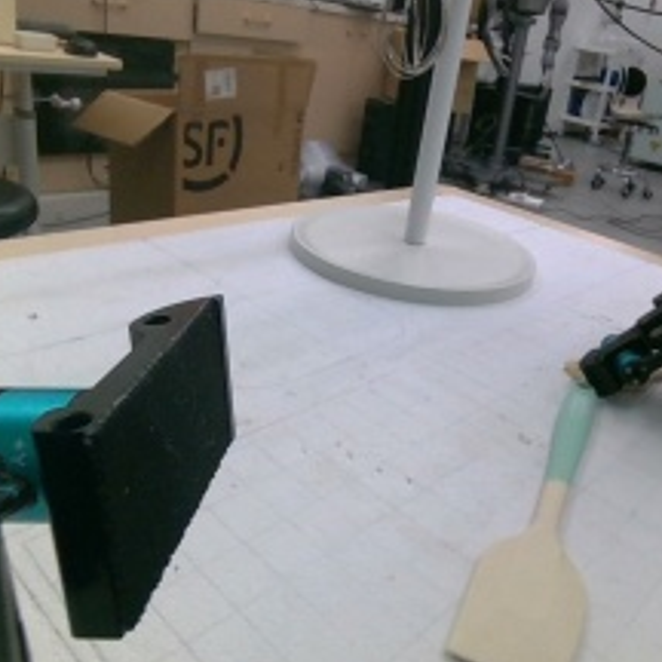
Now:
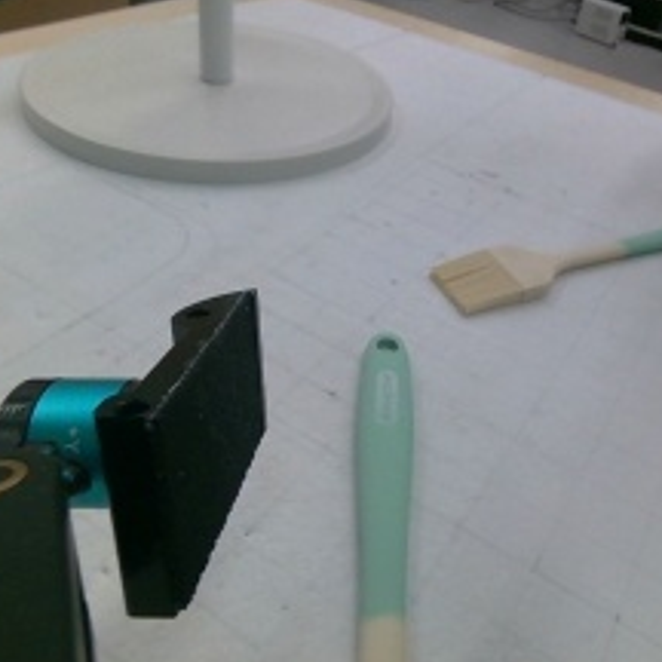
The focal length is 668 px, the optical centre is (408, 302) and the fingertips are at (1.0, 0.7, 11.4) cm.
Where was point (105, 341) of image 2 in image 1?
[362, 371]
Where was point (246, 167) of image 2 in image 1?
[439, 292]
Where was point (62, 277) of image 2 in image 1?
[333, 338]
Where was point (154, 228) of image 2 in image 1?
[382, 320]
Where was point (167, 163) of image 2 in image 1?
[388, 285]
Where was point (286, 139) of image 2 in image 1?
[465, 280]
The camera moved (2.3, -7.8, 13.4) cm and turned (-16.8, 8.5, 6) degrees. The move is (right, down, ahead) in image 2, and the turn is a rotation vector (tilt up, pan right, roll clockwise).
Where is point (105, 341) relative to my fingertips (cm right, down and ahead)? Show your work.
Match in image 1: (362, 371)
Lens distortion: small
With the camera's turn undone = (362, 371) rotated by (16.8, -8.5, -6) degrees = (256, 183)
Parallax in y = 183 − 341 = -158 px
Pixels from centre = 183 − 302 = -119 px
Depth = (focal length × move down − pixels from centre × move ahead) / parallax = (668 × (-7.8) − (-119) × 13.4) / (-158) = (-5210.4 − (-1594.6)) / (-158) = -3615.8 / (-158) = 22.9 cm
Right of the camera = (x − centre x) × depth / focal length = (105 − 408) × 22.9 / 668 = -10.4 cm
Down from the camera = (y − centre y) × depth / focal length = (341 − 302) × 22.9 / 668 = 1.3 cm
From the fingertips = (right, down, depth) − fingertips = (-10.4, 1.3, 22.9) − (1.0, 0.7, 11.4) = (-11.4, 0.6, 11.5) cm
If I closed now, would that point be between the fingertips? no
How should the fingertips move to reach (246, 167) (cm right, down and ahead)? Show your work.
Match in image 1: (439, 292)
Lens distortion: small
With the camera's turn undone = (439, 292) rotated by (16.8, -8.5, -6) degrees = (326, 91)
Parallax in x = 326 − 246 = 80 px
Pixels from centre = 326 − 408 = -82 px
Depth = (focal length × move right − pixels from centre × move ahead) / parallax = (668 × 2.3 − (-82) × 13.4) / 80 = (1536.4 − (-1098.8)) / 80 = 2635.2 / 80 = 32.9 cm
Right of the camera = (x − centre x) × depth / focal length = (246 − 408) × 32.9 / 668 = -8.0 cm
Down from the camera = (y − centre y) × depth / focal length = (167 − 302) × 32.9 / 668 = -6.6 cm
From the fingertips = (right, down, depth) − fingertips = (-8.0, -6.6, 32.9) − (1.0, 0.7, 11.4) = (-9.0, -7.3, 21.5) cm
If I closed now, would that point be between the fingertips? no
